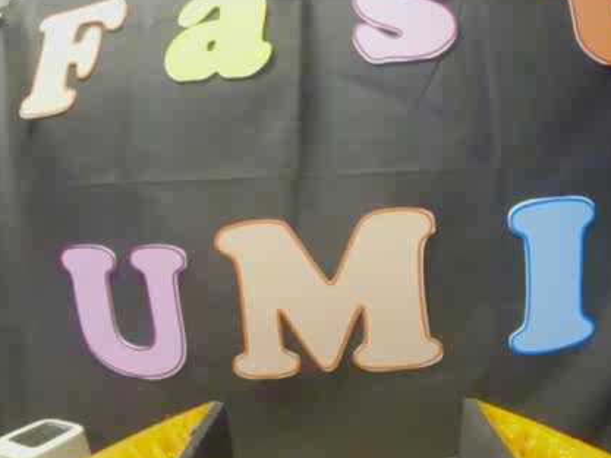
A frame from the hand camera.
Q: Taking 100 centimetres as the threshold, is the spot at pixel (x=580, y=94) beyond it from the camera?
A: no
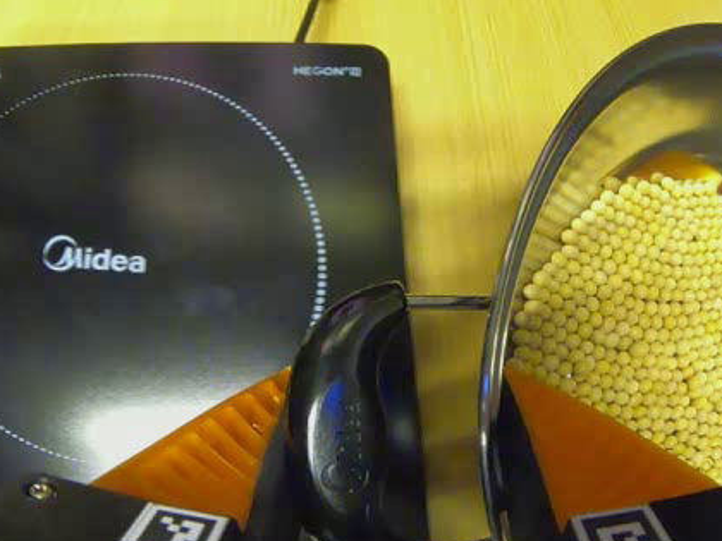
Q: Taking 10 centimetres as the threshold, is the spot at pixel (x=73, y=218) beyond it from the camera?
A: yes
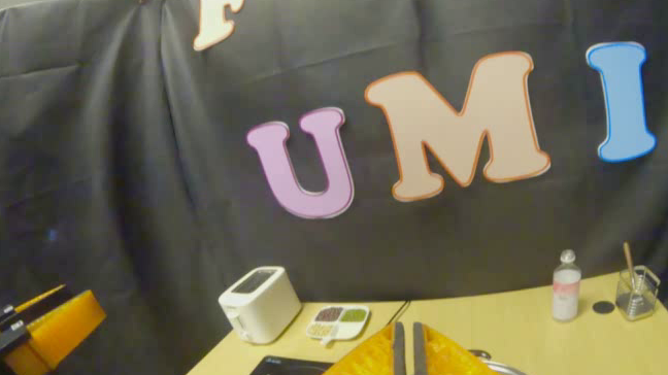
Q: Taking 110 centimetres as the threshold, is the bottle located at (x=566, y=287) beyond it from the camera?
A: no
